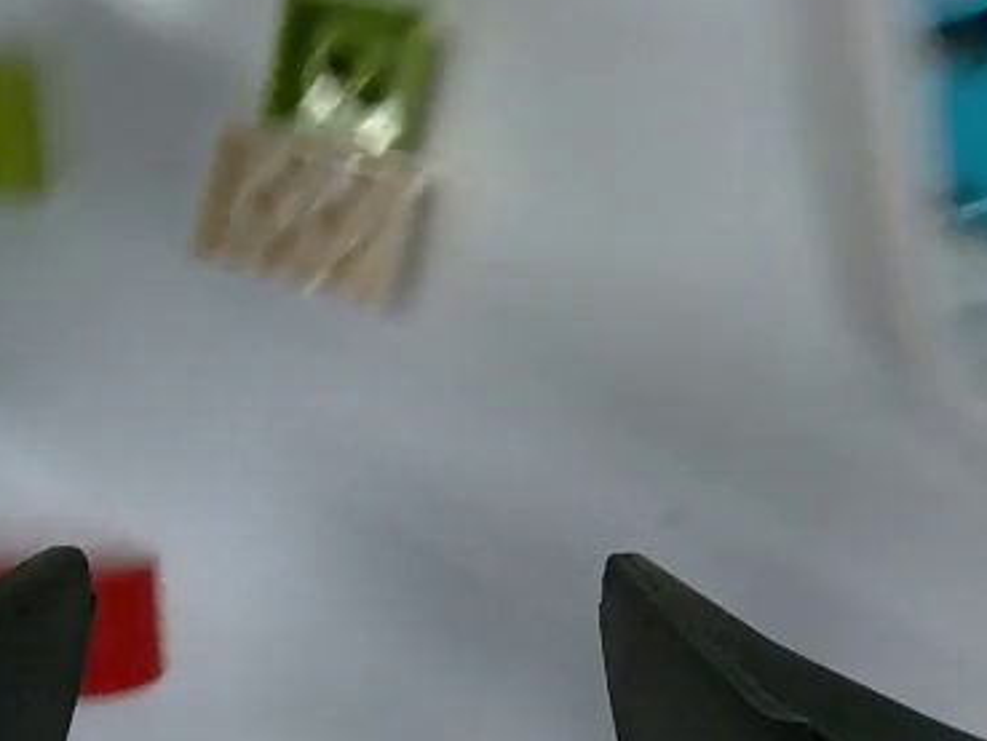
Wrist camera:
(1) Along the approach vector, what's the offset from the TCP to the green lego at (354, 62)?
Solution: 12.4 cm
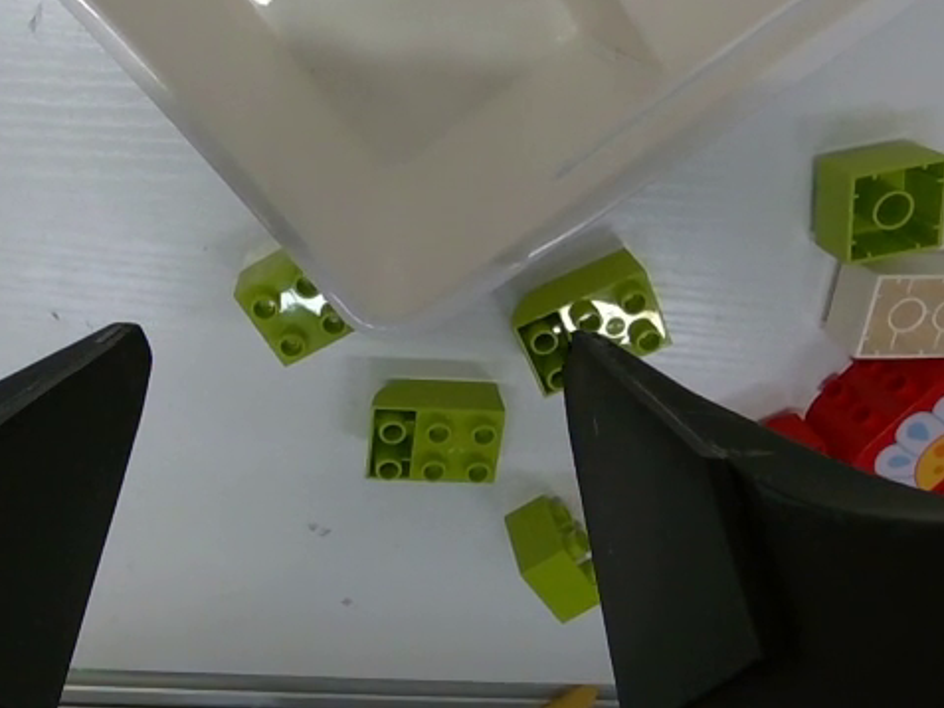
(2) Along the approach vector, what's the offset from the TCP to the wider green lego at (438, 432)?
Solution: 4.5 cm
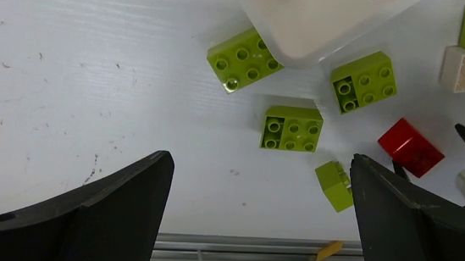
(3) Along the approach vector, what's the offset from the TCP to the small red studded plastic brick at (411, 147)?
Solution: 9.1 cm
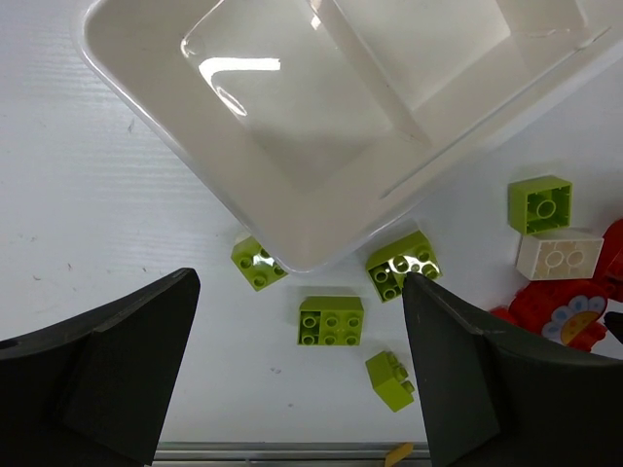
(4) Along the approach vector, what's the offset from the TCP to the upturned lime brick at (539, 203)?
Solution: 9.6 cm
